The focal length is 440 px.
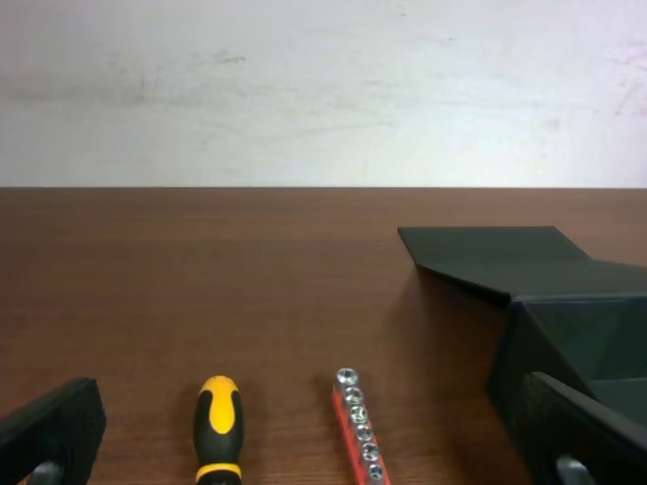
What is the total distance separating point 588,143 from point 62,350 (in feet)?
2.35

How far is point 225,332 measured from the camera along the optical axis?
0.37m

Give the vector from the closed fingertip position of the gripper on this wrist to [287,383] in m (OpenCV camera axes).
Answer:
(-0.024, 0.071, 0.230)

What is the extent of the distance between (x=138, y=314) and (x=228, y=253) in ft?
0.41

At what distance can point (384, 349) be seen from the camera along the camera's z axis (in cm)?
36.2

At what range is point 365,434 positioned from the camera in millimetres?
264

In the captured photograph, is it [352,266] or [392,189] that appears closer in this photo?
[352,266]

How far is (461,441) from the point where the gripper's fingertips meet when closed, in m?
0.24

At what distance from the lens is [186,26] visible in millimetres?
519

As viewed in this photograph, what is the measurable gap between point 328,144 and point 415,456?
43.6cm

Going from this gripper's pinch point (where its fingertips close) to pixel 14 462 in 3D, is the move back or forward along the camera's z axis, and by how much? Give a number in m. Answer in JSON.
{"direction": "back", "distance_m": 0.029}

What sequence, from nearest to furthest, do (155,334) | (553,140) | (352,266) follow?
(155,334) < (352,266) < (553,140)

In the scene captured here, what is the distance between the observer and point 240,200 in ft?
1.95

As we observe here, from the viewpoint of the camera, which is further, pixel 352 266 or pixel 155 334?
pixel 352 266

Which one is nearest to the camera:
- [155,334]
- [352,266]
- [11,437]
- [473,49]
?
[11,437]

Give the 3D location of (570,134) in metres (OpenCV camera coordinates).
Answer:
(0.362, -0.159, 0.644)

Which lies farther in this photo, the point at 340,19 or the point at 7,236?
the point at 340,19

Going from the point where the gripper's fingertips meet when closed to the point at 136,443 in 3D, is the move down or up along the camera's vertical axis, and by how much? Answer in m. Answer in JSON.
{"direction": "down", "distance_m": 0.094}

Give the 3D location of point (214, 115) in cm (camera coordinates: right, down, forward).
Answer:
(-14.4, -16.8, 57.6)

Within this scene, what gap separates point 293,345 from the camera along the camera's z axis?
1.179 ft

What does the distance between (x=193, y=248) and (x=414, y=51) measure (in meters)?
0.37

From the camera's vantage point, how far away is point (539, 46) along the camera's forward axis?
1.889 ft

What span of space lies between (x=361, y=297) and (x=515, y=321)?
0.519 feet

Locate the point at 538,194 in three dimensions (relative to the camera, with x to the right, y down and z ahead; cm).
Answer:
(32.3, -7.2, 66.2)

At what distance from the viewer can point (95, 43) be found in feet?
1.69

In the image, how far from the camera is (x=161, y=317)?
1.249 feet
